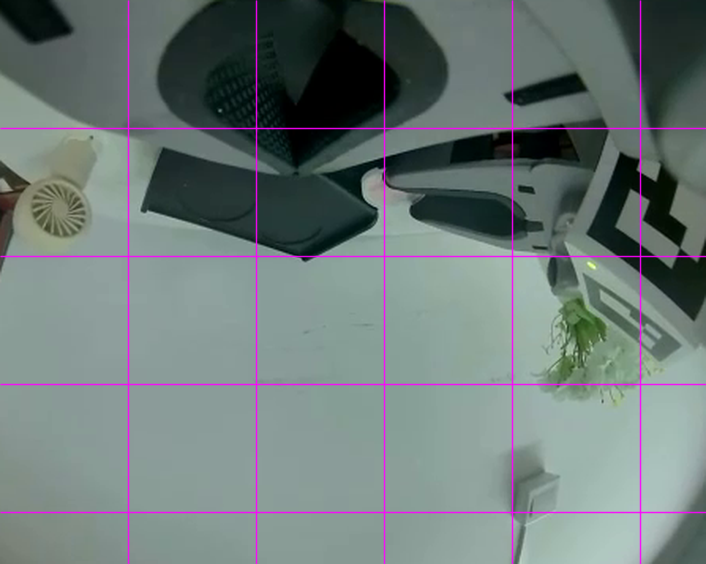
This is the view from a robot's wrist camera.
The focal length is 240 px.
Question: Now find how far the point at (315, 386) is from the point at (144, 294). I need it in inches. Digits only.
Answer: 16.6

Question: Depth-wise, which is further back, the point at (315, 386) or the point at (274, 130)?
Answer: point at (315, 386)

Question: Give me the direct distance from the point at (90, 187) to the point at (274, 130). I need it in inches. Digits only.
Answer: 14.6

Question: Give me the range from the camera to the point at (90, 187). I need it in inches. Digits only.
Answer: 8.0

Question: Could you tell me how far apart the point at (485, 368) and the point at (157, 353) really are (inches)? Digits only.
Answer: 25.9

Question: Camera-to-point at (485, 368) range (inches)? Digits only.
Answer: 17.7

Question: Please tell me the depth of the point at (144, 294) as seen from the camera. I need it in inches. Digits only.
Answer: 15.7

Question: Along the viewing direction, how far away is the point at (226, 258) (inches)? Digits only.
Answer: 17.7

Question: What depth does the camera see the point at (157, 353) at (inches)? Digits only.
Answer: 14.5

